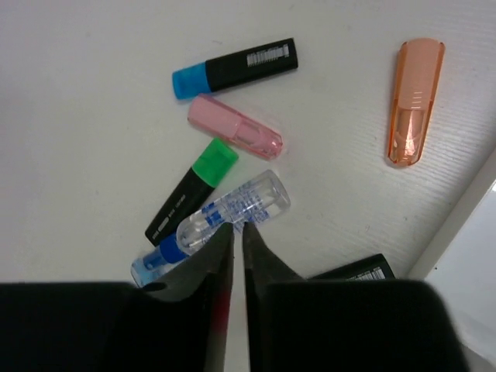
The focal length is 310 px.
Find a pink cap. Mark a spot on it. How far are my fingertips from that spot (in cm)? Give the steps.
Where the fingertips would meet: at (238, 227), depth ≈ 14.9 cm
Pink cap: at (209, 114), depth ≈ 24.5 cm
Forward = object depth - fingertip depth = 24.5 - 14.9 = 9.6 cm
Right of the fingertips ≈ -2.7 cm
Down from the fingertips ≈ -7.8 cm
Straight-line distance = √(forward² + right² + down²) = √(9.6² + (-2.7)² + (-7.8)²) = 12.7 cm
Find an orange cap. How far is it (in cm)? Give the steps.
Pixel: (421, 54)
Opposite edges: (398, 164), (424, 38)
Apparent span = √((424 - 398)² + (164 - 38)²) = 129 px
Physical span ≈ 8.4 cm
Distance = focal length × physical span / apparent span = 310 × 8.4 / 129 = 20.2 cm
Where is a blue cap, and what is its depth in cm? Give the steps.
Pixel: (190, 81)
Opposite edges: (187, 67), (194, 96)
Apparent span = √((194 - 187)² + (96 - 67)²) = 30 px
Physical span ≈ 2.4 cm
Distance = focal length × physical span / apparent span = 310 × 2.4 / 30 = 24.8 cm
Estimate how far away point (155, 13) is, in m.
0.285
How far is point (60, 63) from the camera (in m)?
0.319
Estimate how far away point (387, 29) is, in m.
0.219
